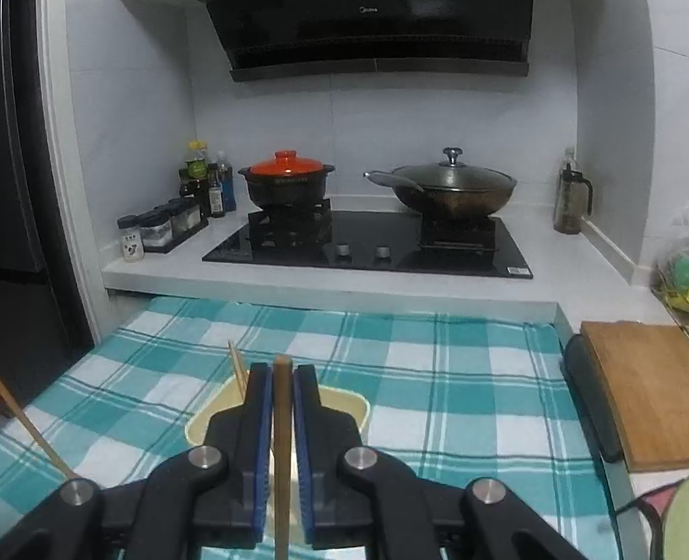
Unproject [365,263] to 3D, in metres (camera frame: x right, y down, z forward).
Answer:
(0.045, -0.036, 0.896)

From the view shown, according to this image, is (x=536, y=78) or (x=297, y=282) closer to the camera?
(x=297, y=282)

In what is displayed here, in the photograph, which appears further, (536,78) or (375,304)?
(536,78)

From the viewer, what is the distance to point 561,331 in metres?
0.686

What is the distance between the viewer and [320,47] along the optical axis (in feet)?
3.407

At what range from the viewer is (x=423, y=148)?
3.985 ft

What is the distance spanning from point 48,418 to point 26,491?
154mm

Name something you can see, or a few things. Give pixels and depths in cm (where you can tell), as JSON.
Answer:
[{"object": "lidded wok", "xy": [448, 189], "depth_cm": 85.3}, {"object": "yellow utensil tray", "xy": [354, 402]}, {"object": "orange-lidded pot", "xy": [286, 182], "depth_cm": 98.6}, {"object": "teal checked tablecloth", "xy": [456, 392], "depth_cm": 59.6}]

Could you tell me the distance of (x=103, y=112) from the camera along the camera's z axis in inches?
33.17

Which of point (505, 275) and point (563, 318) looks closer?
point (563, 318)

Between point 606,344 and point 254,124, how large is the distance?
1172mm

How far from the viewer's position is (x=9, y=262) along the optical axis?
2.978 ft

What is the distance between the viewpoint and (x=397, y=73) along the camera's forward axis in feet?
3.700

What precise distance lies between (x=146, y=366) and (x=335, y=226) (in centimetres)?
64.6

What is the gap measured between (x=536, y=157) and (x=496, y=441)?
956 mm

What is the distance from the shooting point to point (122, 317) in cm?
96.7

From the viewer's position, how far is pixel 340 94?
1.185 m

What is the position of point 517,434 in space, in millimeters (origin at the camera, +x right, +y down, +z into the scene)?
(243, 208, 507)
